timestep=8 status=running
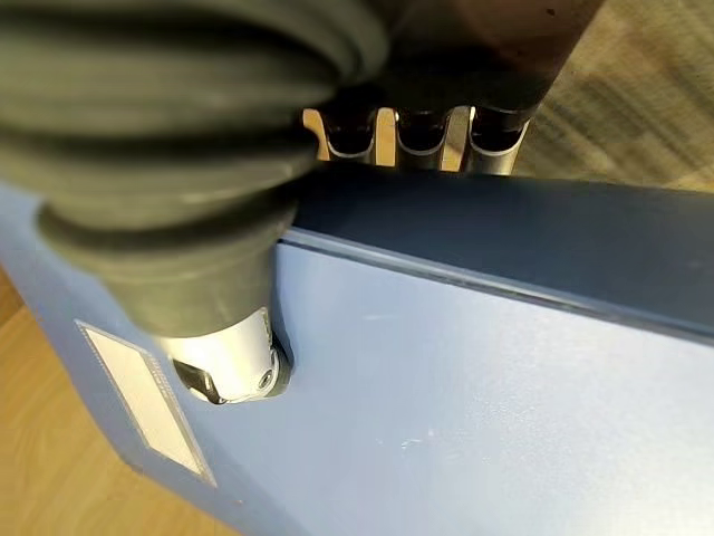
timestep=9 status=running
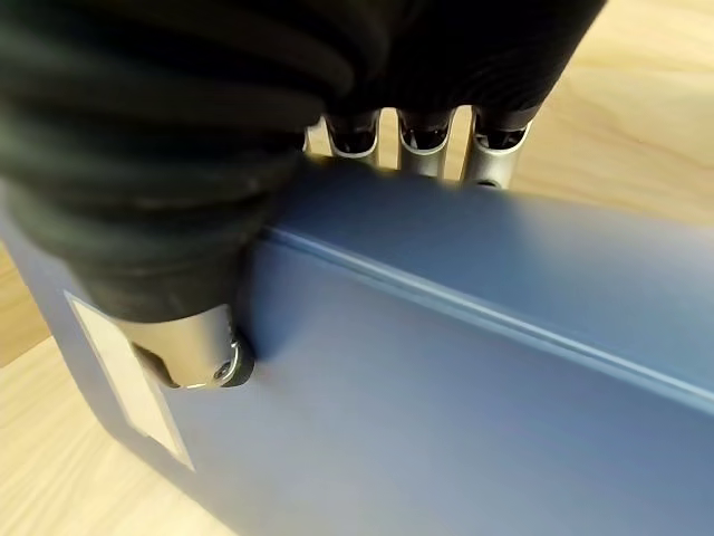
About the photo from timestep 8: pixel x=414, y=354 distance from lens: 7.3 centimeters
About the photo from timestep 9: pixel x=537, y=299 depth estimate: 6.3 centimeters
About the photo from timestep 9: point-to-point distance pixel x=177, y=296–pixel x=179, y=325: 0.8 centimeters
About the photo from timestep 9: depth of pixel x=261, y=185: 6.4 centimeters
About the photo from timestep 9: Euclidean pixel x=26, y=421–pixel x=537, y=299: 36.4 centimeters
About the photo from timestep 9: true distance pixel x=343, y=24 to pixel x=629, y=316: 6.6 centimeters
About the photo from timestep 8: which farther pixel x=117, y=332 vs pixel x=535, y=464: pixel x=117, y=332
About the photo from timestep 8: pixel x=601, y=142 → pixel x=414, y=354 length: 76.7 centimeters
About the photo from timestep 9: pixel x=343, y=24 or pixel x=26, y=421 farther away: pixel x=26, y=421
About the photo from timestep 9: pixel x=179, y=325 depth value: 7.5 centimeters
